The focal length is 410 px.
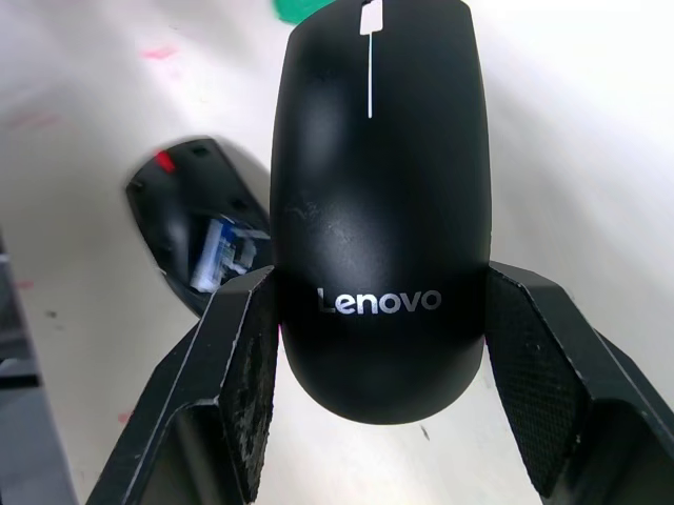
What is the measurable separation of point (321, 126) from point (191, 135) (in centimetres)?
18.0

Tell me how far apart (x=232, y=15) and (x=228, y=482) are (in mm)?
298

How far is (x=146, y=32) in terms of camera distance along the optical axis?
280mm

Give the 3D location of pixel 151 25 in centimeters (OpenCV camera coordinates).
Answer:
(-12.9, -15.6, 28.2)

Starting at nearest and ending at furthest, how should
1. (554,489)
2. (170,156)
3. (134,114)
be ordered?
(554,489)
(170,156)
(134,114)

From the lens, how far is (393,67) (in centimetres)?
9.0

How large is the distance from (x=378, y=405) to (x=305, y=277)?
0.031 m

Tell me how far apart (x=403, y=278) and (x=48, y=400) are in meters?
0.199

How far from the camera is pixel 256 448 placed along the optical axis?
0.232ft

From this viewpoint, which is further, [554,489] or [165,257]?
[165,257]

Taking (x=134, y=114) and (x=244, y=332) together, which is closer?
(x=244, y=332)

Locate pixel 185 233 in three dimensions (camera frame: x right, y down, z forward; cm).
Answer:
(-7.1, -0.7, 19.3)

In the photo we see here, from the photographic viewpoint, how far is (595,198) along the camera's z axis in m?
0.207

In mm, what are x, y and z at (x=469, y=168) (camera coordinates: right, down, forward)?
(29, -17, 90)

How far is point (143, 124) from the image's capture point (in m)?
0.250

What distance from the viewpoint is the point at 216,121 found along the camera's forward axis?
247 millimetres

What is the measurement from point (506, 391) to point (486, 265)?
2.7cm

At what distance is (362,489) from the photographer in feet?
0.552

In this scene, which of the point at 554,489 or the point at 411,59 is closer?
the point at 554,489

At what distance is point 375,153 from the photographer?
0.087m

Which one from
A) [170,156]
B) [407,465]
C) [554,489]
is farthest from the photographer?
[170,156]

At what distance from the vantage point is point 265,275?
9.0 cm
